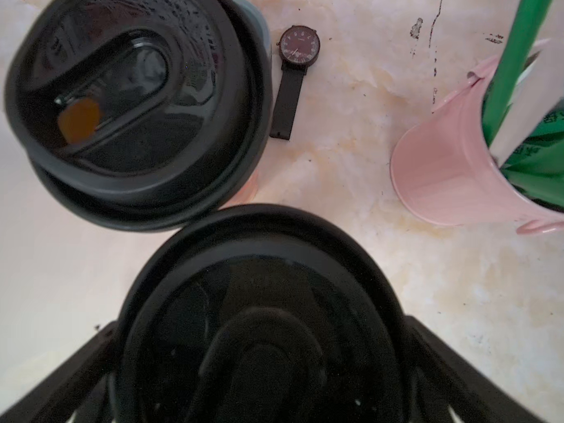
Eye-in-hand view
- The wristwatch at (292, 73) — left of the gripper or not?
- No
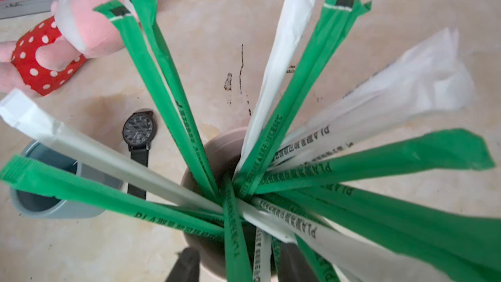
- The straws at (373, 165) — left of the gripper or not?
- No
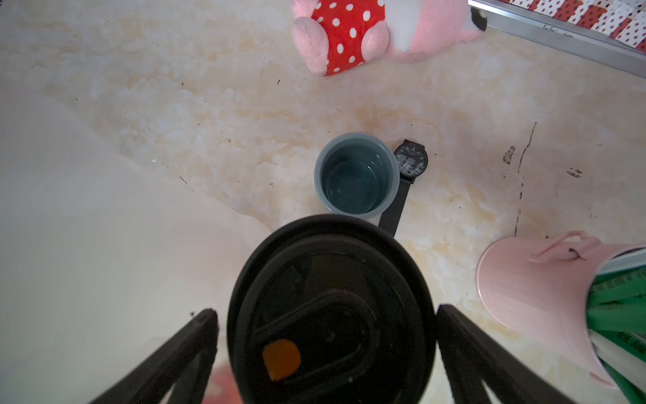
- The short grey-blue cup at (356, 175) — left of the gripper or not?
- No
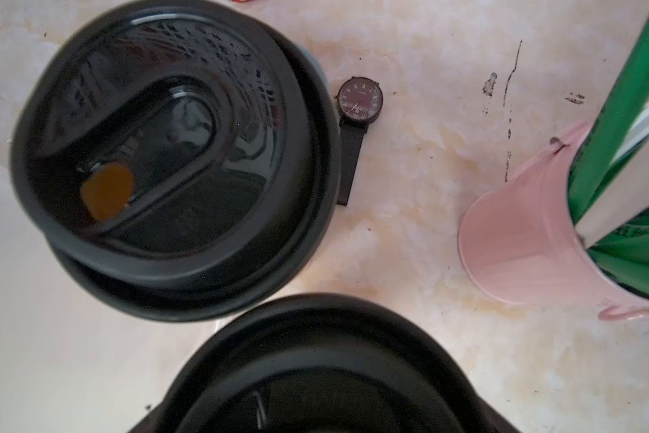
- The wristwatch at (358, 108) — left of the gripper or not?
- No
